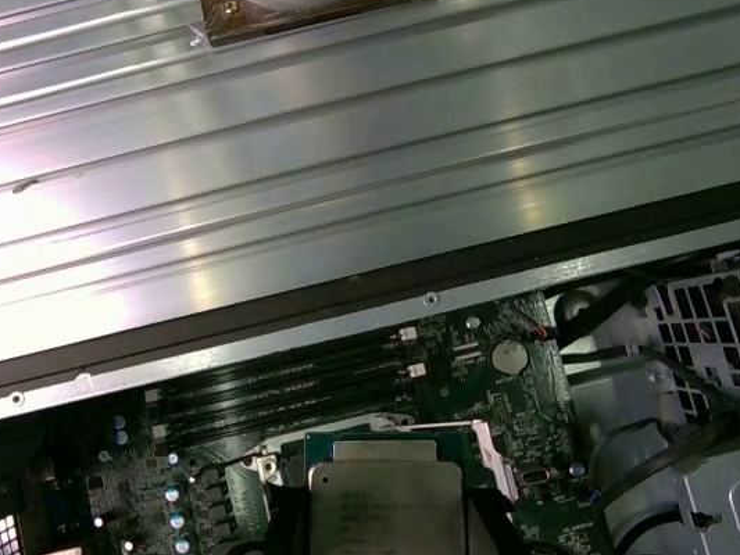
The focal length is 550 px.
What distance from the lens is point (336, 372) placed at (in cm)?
31.8

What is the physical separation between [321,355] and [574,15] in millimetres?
283

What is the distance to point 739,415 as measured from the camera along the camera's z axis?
25.9 cm

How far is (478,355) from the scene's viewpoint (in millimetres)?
323

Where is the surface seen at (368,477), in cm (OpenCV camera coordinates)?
(0.0, 5.2, 14.3)

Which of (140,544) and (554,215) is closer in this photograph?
(140,544)

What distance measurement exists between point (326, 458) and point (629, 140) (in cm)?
31.7

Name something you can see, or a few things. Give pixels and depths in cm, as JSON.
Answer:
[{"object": "cpu", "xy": [386, 515], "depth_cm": 14.2}]

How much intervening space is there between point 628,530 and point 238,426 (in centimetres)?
23.5

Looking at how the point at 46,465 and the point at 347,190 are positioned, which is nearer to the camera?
the point at 46,465

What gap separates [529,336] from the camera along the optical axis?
12.72 inches

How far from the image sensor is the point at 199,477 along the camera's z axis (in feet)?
1.024

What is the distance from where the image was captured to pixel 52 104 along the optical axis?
366mm

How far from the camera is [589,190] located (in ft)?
1.192

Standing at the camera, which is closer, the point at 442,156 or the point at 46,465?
the point at 46,465

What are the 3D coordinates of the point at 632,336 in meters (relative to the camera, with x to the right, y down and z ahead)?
(0.160, 0.036, 0.341)

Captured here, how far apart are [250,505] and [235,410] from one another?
5.5cm

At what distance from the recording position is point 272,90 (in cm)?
36.8
